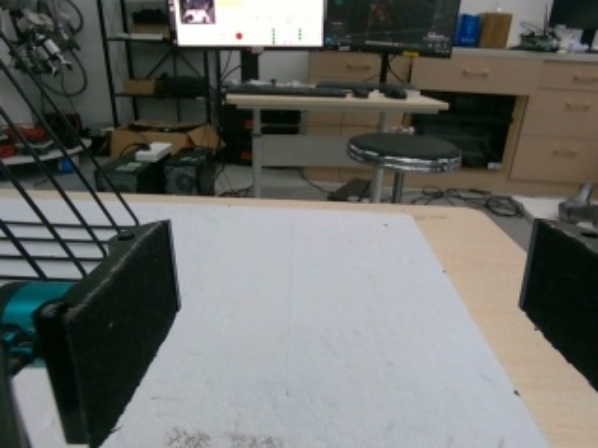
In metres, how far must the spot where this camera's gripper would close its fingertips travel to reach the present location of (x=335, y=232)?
0.28

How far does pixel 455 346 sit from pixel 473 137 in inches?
98.75

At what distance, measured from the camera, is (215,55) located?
2.99 metres

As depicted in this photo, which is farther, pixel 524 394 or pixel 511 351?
pixel 511 351

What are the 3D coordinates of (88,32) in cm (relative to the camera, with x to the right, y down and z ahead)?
(-156.3, -142.6, 302.6)

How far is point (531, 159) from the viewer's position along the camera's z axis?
2.41 metres

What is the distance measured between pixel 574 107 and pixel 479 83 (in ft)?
1.89

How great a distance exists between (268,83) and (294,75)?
1.36 meters

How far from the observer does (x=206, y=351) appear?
23.4 cm

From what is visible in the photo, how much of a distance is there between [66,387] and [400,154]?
1045 mm

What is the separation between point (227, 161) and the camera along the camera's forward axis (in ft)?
9.70

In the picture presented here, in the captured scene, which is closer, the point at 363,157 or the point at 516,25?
the point at 363,157

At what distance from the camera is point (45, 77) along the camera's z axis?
9.997 feet

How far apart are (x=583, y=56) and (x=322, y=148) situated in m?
1.60

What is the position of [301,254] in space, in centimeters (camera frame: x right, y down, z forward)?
(0.3, 2.6, 34.7)

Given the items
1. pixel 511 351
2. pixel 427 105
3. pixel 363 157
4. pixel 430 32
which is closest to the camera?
pixel 511 351

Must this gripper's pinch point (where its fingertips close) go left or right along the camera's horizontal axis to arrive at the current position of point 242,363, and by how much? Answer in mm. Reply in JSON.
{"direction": "left", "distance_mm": 43}

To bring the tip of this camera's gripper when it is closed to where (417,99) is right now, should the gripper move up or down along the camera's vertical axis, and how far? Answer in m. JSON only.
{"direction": "up", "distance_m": 0.478}

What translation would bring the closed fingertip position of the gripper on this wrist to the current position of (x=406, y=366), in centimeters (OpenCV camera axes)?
(5.0, 7.2, 11.5)

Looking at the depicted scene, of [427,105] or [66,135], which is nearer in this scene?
[427,105]

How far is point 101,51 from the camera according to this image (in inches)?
120.27

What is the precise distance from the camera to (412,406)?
0.664ft

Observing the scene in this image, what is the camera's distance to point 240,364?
225mm

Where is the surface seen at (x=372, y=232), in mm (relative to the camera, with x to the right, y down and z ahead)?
(72, 8, 396)

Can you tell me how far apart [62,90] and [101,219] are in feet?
10.77

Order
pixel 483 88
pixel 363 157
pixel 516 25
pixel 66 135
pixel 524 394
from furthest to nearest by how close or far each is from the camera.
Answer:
pixel 66 135 → pixel 516 25 → pixel 483 88 → pixel 363 157 → pixel 524 394

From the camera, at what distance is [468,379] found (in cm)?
22.0
